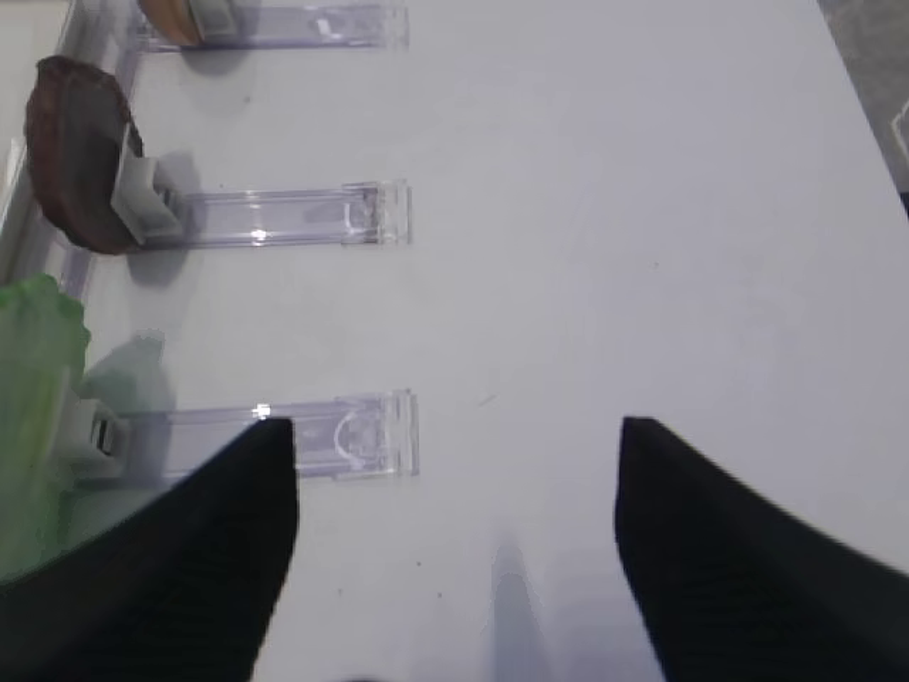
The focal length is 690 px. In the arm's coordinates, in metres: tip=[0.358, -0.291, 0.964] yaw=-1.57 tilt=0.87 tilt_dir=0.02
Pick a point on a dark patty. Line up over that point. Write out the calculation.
Dark patty: at (78, 157)
Where the gripper would land: (460, 593)
Gap right in the image ≈ -0.165 m
Gap up in the image ≈ 0.167 m
Image right, in the arm's axes = (cos(yaw), sin(yaw)) = (cos(-1.57), sin(-1.57)) = (0.001, -1.000)
Image up, in the arm's axes = (-sin(yaw), cos(yaw)) = (1.000, 0.001)
Move = gap right * image right + gap up * image up = -0.165 * (0.001, -1.000) + 0.167 * (1.000, 0.001) = (0.167, 0.165) m
Goal = tip + move = (0.358, -0.291) + (0.167, 0.165) = (0.525, -0.126) m
Distance to move = sqrt(0.167^2 + 0.165^2) = 0.235 m
Lined up before the move (within 0.02 m)? 0.235 >= 0.02, so no
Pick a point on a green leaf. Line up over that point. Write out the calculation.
Green leaf: at (36, 412)
Where the gripper would land: (460, 593)
Gap right in the image ≈ -0.159 m
Gap up in the image ≈ 0.056 m
Image right, in the arm's axes = (cos(yaw), sin(yaw)) = (cos(-1.57), sin(-1.57)) = (0.001, -1.000)
Image up, in the arm's axes = (-sin(yaw), cos(yaw)) = (1.000, 0.001)
Move = gap right * image right + gap up * image up = -0.159 * (0.001, -1.000) + 0.056 * (1.000, 0.001) = (0.056, 0.159) m
Goal = tip + move = (0.358, -0.291) + (0.056, 0.159) = (0.414, -0.132) m
Distance to move = sqrt(0.056^2 + 0.159^2) = 0.169 m
Lined up before the move (within 0.02 m)? 0.169 >= 0.02, so no
